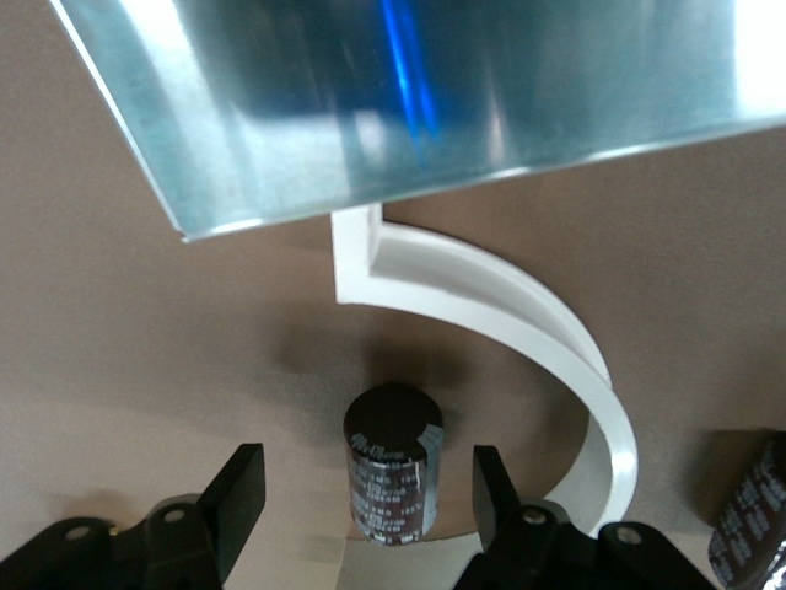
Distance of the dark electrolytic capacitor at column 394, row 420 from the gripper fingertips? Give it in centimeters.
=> 3.6 cm.
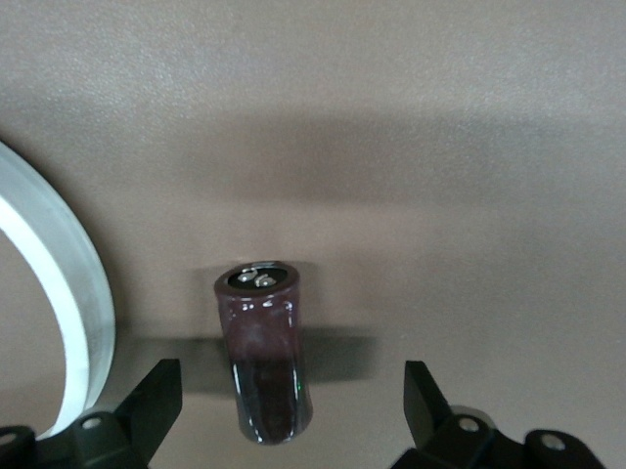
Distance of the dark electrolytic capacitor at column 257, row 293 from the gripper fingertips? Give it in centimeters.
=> 6.1 cm.
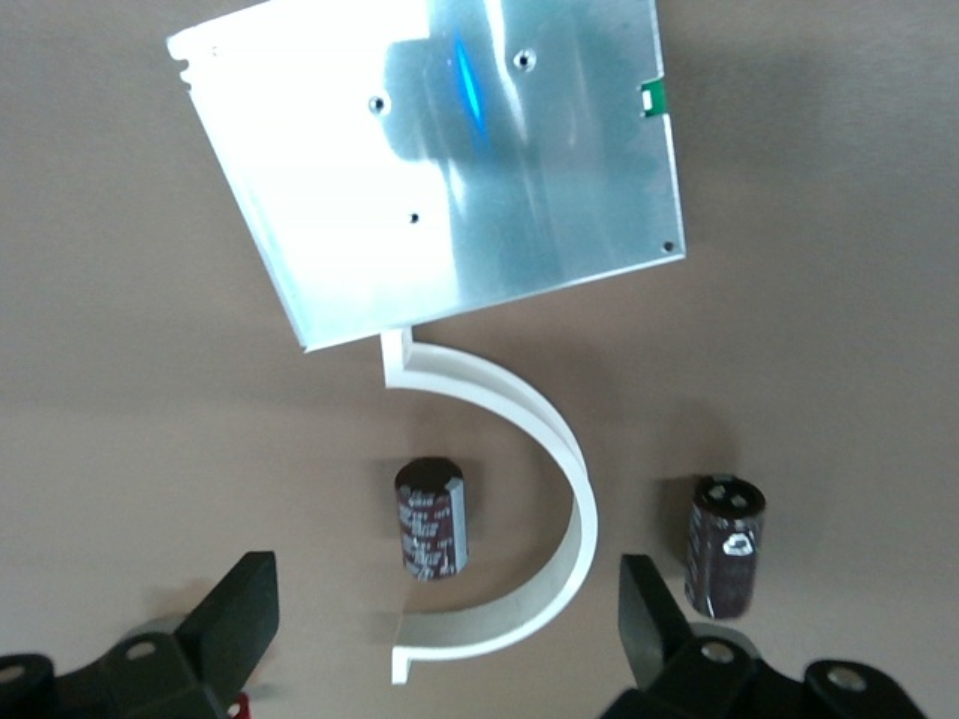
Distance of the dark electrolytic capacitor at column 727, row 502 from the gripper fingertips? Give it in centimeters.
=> 14.4 cm.
